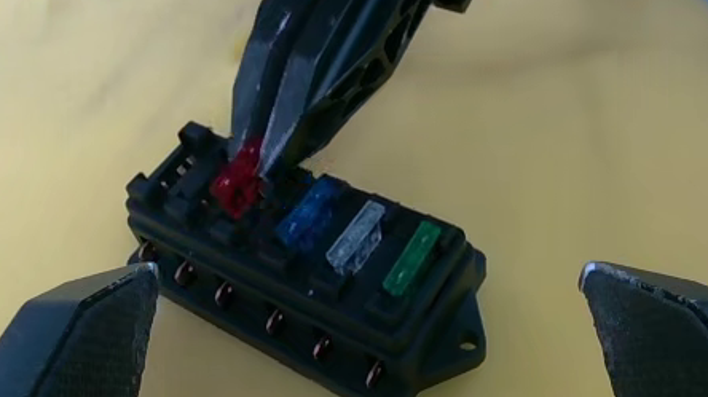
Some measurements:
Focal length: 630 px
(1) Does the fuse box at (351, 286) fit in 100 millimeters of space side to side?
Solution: yes
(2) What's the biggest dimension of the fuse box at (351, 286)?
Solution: 95 millimeters
